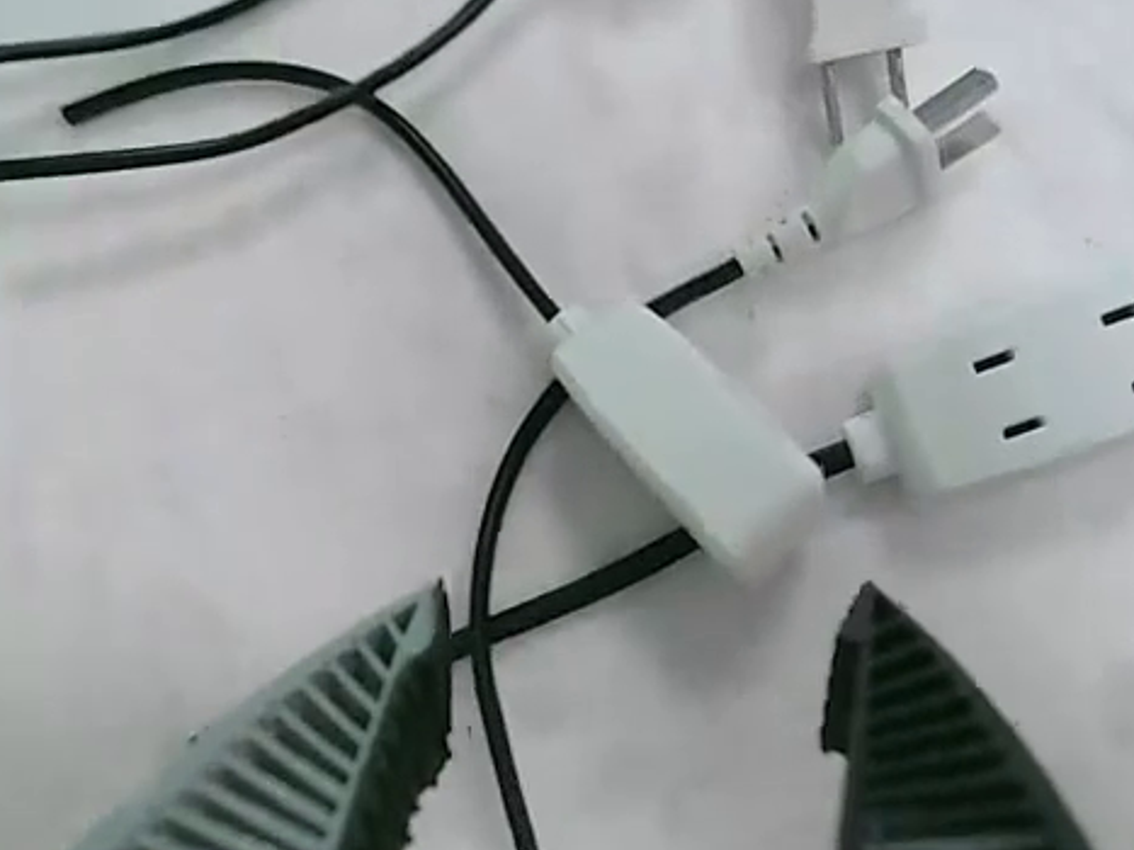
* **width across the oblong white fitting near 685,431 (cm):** 2.3
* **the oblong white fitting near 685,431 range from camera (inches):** 7.3
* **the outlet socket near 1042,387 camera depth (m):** 0.184
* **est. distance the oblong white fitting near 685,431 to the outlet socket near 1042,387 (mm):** 59
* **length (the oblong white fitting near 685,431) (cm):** 5.4
